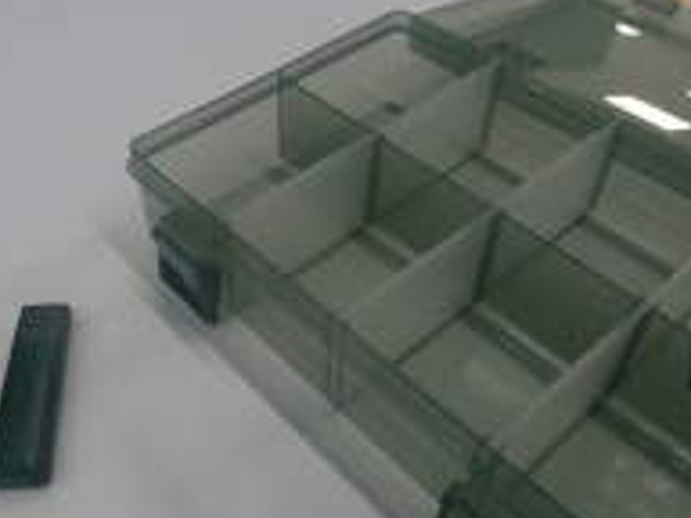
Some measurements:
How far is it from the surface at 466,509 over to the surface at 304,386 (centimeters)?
~6.8cm
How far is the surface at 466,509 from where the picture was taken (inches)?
7.2in from the camera.
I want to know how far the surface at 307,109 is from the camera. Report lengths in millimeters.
Approximately 274mm.
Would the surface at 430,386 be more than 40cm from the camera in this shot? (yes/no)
No.
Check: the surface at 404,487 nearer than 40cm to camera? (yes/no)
Yes.
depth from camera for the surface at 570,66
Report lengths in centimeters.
Estimated at 34.9cm.
